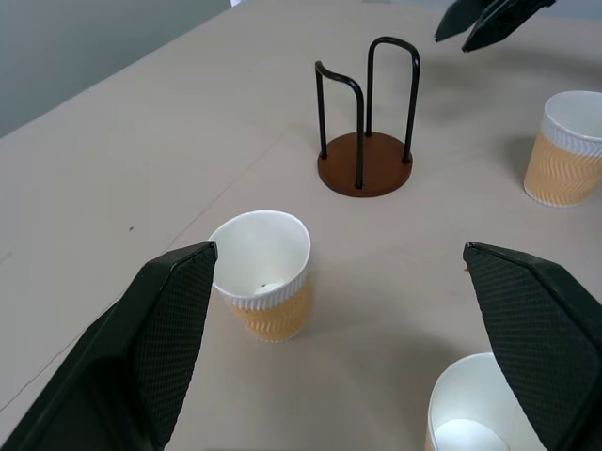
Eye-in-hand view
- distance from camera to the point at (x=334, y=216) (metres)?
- Somewhere near 0.37 m.
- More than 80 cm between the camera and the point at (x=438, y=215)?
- no
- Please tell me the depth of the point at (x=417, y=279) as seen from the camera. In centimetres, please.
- It's 31 cm away.
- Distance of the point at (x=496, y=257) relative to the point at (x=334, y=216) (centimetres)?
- Close to 28 cm.
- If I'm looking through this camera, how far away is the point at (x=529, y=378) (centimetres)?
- 8 cm from the camera.
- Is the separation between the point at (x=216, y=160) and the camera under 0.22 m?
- no
